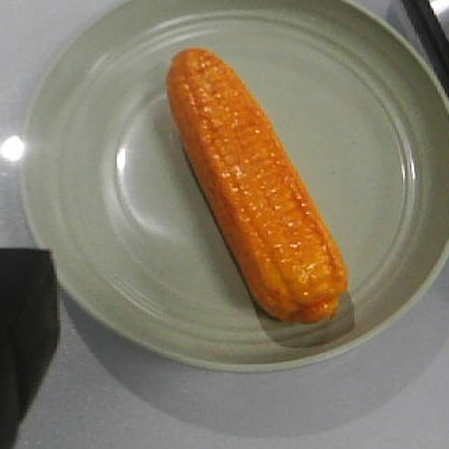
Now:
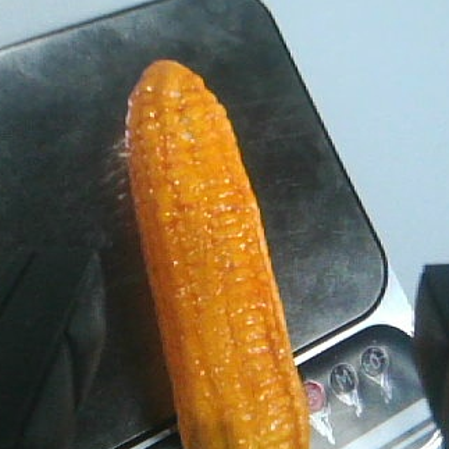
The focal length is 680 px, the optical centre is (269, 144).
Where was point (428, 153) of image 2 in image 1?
out of view
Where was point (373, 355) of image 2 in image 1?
out of view
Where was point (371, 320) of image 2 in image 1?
out of view
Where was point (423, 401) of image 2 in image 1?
out of view
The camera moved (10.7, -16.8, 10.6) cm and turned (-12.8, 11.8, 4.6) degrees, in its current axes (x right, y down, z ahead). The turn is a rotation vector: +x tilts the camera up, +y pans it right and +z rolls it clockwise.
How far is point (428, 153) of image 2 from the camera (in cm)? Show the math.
In image 1: out of view, so can't triangulate
Depth by eye ≈ 32.1 cm
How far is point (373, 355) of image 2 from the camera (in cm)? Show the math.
In image 1: out of view, so can't triangulate
Depth by eye ≈ 26.2 cm
